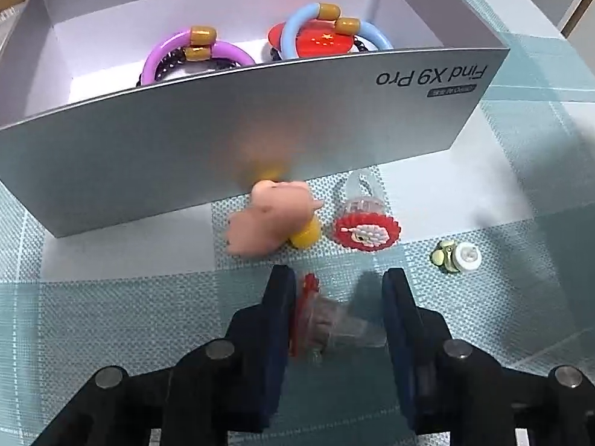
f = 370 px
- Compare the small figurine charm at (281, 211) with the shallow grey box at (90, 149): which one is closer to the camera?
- the shallow grey box
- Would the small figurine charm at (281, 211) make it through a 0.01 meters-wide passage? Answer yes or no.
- no
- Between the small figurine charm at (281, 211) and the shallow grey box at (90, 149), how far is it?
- approximately 6.4 centimeters
